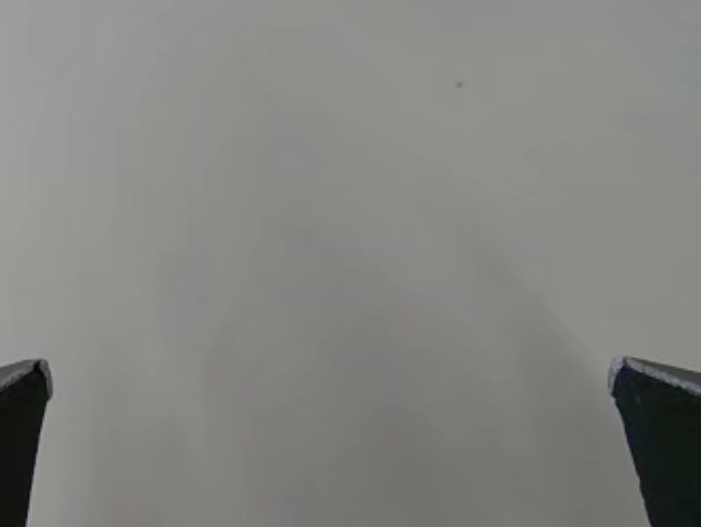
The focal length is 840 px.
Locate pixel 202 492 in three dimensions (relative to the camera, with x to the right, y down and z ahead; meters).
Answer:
(-0.027, 0.041, 0.147)

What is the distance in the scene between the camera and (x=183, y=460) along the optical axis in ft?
0.497

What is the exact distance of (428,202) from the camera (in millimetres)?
167

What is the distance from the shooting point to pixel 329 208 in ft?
0.570

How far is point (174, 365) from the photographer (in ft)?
0.537

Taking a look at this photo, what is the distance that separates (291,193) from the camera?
17.9 cm

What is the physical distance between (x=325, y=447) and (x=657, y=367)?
6.7 cm

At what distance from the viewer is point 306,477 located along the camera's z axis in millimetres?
145

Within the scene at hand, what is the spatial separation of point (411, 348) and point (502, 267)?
0.022 m

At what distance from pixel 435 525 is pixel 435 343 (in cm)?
3.3

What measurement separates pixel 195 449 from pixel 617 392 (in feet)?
0.266

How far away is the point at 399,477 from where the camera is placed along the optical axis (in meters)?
0.140

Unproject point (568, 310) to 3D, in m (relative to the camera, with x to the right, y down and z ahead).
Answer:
(0.037, 0.008, 0.146)

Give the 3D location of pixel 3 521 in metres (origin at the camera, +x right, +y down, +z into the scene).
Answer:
(-0.034, 0.026, 0.078)

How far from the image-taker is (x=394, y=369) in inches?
5.95

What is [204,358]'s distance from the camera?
0.163m
